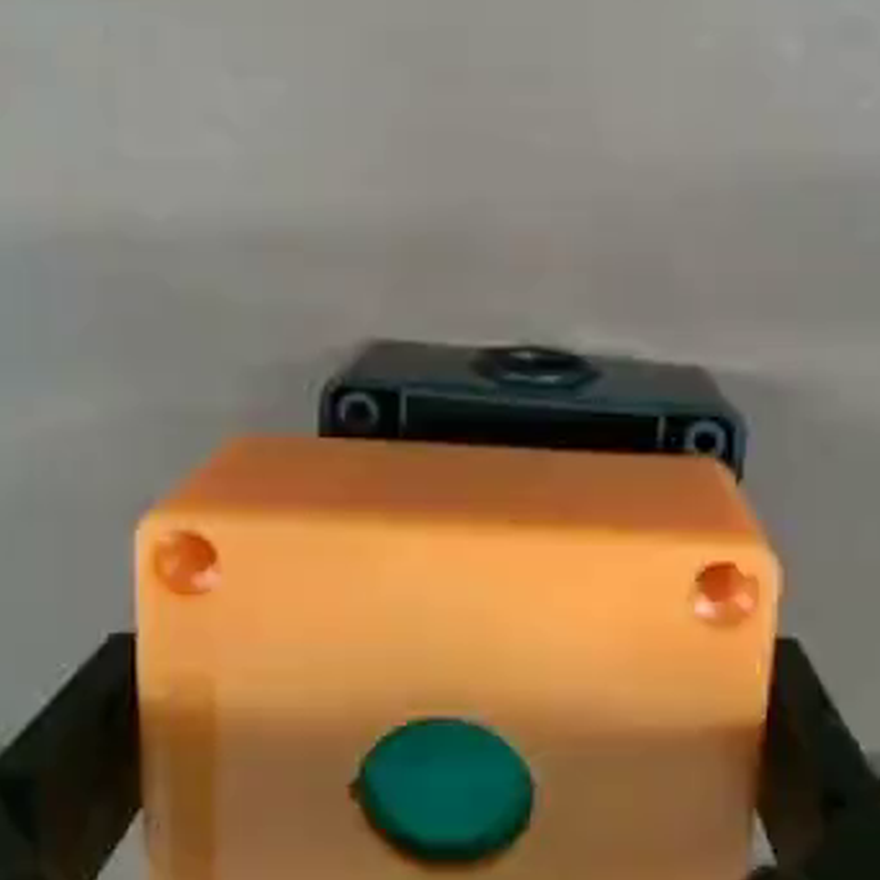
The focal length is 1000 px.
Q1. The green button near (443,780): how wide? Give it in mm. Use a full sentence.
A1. The green button near (443,780) measures 22 mm across.

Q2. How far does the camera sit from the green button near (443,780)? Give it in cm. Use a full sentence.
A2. The green button near (443,780) sits 11.7 cm from the camera.

